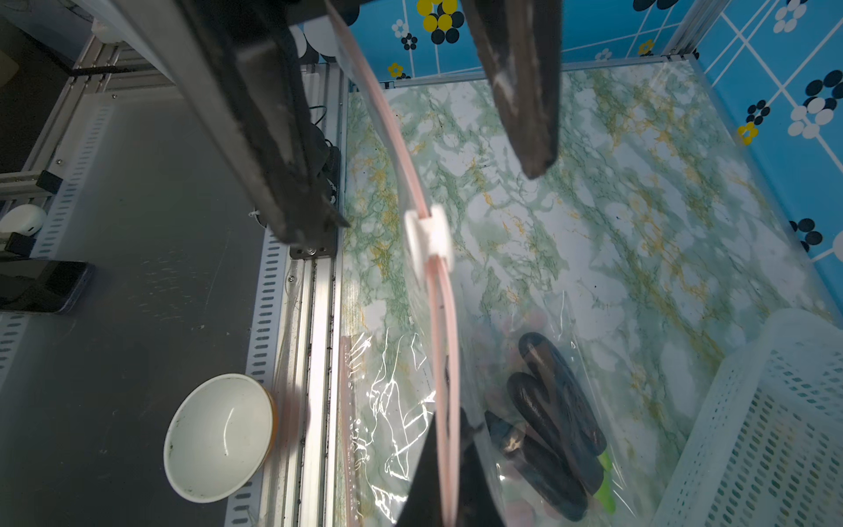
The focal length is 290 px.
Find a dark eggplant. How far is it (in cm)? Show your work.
Location: (545, 471)
Opposite edges: (523, 475), (548, 450)
Apparent span = sqrt((548 - 523)^2 + (475 - 450)^2) = 35 px
Actual span ≈ 3.9 cm
Distance from the camera = focal length * actual span / apparent span = 290 * 3.9 / 35 = 32.3 cm
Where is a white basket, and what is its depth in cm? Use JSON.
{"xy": [759, 469], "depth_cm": 36.3}
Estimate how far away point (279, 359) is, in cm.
40.8
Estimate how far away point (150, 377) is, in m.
0.406
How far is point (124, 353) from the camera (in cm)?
41.7
